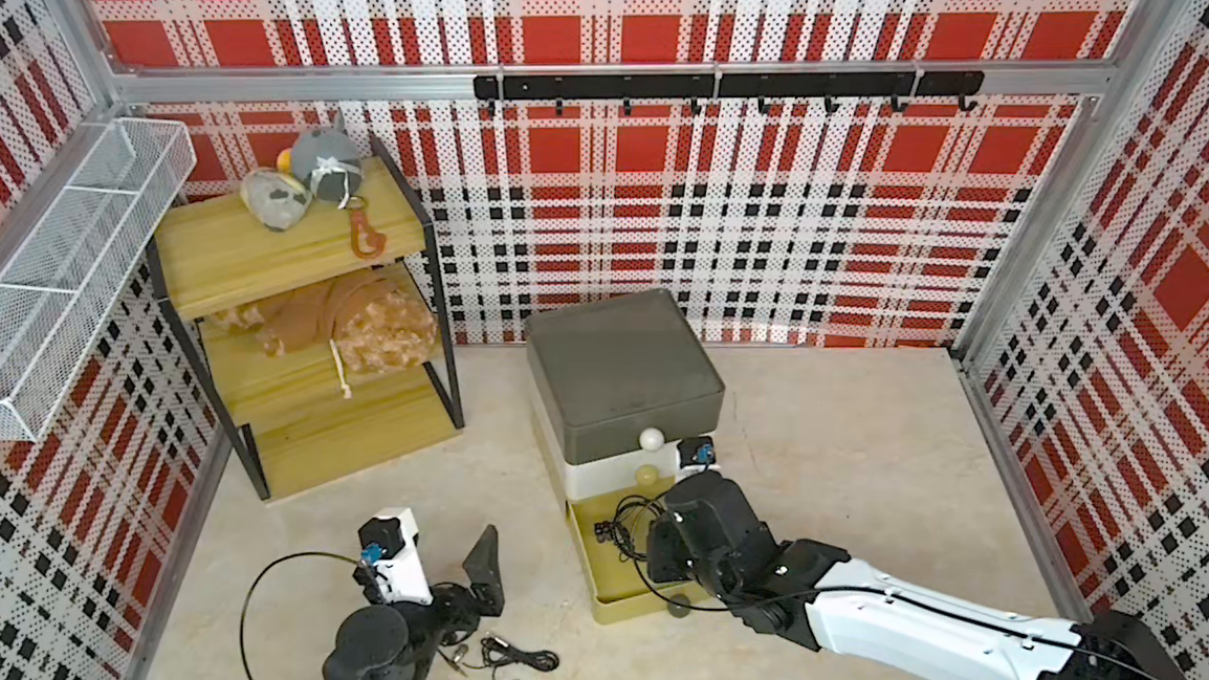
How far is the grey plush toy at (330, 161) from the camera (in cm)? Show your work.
True size ~ 9.0 cm
Endpoints: (309, 128), (352, 194)
Size in the image = sqrt((352 - 309)**2 + (194 - 128)**2) = 79 px
Focal length ~ 770 px
Distance from the camera = focal length * true size / size in the image = 770 * 9.0 / 79 = 87.7 cm
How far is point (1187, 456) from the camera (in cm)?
84.1
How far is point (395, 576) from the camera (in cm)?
69.1
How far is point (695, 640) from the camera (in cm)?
93.3
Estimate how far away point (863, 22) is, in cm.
88.1
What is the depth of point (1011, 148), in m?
1.001
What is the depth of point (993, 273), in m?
1.165
